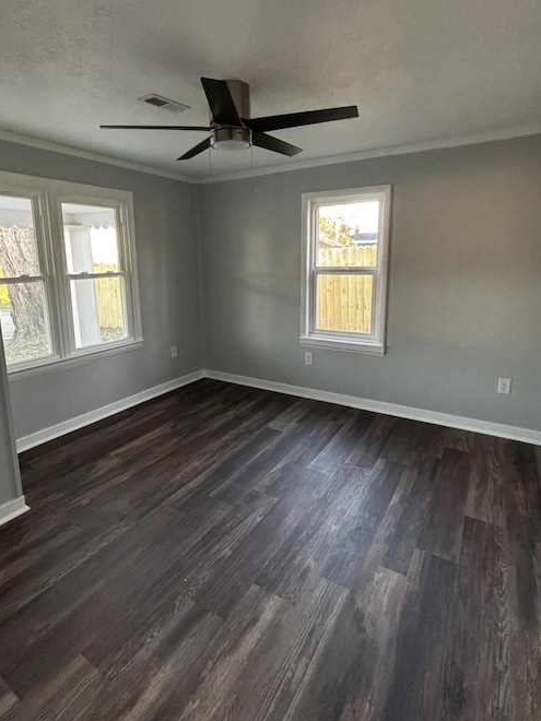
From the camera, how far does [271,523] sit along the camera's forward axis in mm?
2344

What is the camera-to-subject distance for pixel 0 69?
1736 millimetres

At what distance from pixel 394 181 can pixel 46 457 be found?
374 cm

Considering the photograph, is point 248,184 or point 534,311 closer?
point 534,311

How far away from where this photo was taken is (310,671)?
1563 mm

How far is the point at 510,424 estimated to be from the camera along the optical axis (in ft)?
11.1

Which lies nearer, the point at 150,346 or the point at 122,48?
the point at 122,48

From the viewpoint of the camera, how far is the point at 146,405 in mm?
4042

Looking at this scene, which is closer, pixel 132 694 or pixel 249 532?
pixel 132 694

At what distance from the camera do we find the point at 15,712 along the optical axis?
1.38 meters

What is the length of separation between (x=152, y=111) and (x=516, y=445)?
12.1 feet

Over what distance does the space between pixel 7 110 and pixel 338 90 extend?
2111 mm

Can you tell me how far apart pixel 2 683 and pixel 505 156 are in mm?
4190

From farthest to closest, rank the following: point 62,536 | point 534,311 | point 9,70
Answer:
point 534,311, point 62,536, point 9,70

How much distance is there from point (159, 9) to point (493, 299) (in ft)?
9.94

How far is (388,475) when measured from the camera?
9.33 ft

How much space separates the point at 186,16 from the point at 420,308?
284 cm

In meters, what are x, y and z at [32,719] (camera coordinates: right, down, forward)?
(-0.81, 1.20, 1.37)

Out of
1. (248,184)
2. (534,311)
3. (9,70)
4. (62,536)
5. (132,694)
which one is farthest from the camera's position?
(248,184)

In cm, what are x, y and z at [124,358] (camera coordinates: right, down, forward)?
(-152, -4, 387)

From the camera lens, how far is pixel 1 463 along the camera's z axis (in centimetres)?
230

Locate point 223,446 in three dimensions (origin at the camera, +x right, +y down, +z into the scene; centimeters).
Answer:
(-40, 68, 322)

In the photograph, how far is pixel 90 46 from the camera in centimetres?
158
